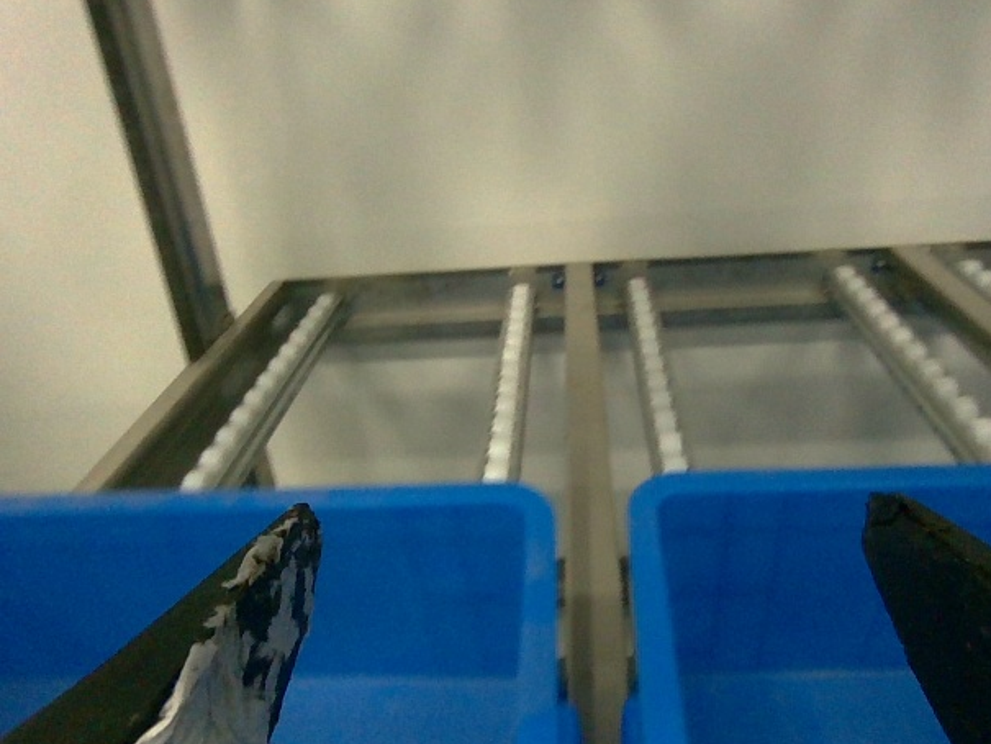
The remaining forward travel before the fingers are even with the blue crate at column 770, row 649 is 7.1 in.
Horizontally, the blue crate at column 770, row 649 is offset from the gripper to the right.
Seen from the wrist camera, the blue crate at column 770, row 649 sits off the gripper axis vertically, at 10.9 in down.
